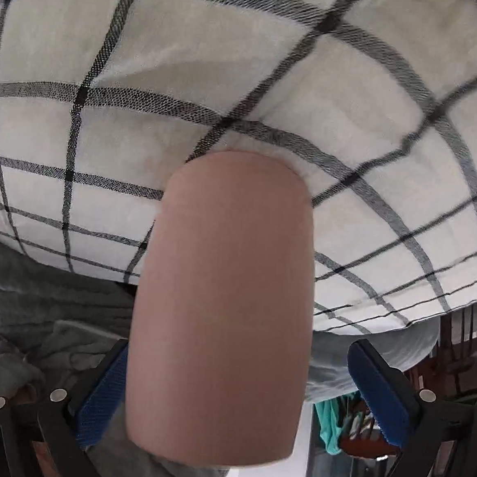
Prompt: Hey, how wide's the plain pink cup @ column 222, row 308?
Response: That'd be about 5.7 cm.

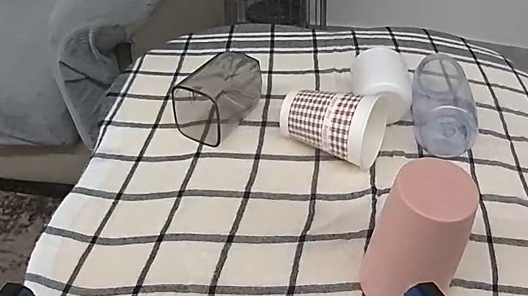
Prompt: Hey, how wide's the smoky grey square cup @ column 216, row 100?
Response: That'd be about 7.3 cm.

